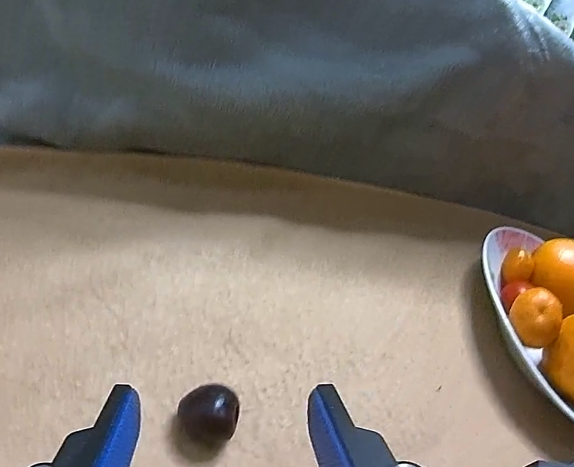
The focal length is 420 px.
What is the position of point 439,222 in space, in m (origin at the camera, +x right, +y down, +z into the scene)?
(0.116, -0.010, 0.305)

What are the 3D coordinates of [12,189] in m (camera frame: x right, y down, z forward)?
(-0.148, -0.029, 0.192)

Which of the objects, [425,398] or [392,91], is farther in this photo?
[392,91]

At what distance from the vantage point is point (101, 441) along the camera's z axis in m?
0.077

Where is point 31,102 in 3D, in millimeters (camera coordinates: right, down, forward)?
(-136, -78, 191)

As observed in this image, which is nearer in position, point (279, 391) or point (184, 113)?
point (279, 391)

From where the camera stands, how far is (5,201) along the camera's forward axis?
7.30 inches

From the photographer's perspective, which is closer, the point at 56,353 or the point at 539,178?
the point at 56,353

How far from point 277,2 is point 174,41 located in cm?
5.5

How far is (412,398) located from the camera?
7.54 inches

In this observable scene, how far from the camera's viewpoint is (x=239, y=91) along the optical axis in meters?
0.206

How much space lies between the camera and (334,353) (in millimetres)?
195

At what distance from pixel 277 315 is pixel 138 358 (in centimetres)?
7.1

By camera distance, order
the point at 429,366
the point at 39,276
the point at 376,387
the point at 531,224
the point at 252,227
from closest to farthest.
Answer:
the point at 39,276 → the point at 376,387 → the point at 429,366 → the point at 252,227 → the point at 531,224

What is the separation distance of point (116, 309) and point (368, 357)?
124 millimetres

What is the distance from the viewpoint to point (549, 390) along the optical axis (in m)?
0.190

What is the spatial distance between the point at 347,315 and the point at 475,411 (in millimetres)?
92

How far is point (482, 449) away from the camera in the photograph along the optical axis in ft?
0.597

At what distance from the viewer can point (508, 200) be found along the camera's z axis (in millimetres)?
338

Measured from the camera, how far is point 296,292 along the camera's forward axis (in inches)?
8.44

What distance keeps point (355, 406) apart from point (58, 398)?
12.8 centimetres

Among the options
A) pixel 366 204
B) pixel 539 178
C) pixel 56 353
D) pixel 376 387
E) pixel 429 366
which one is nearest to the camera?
pixel 56 353

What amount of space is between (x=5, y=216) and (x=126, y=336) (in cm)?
9.6
